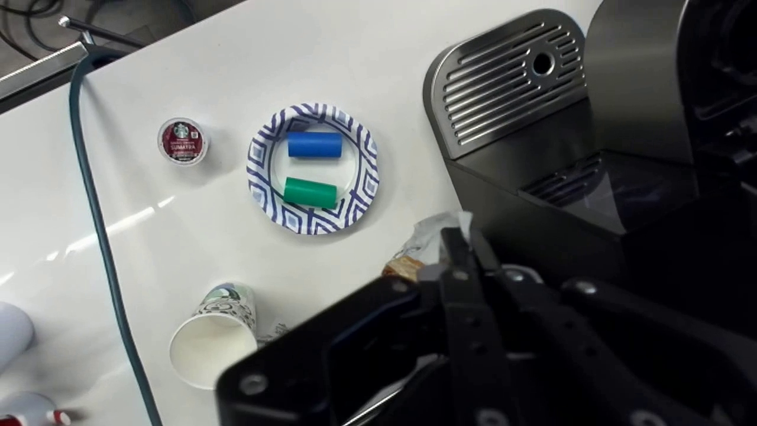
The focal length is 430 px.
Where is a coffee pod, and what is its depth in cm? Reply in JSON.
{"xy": [182, 142], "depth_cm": 45.3}
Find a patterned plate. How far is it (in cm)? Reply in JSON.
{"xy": [260, 189], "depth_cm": 49.1}
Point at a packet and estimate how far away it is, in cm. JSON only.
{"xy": [427, 238], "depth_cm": 17.2}
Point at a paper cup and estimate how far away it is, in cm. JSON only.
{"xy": [216, 343], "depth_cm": 51.8}
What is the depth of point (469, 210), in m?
0.546
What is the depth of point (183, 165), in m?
0.501
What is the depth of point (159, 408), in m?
0.577
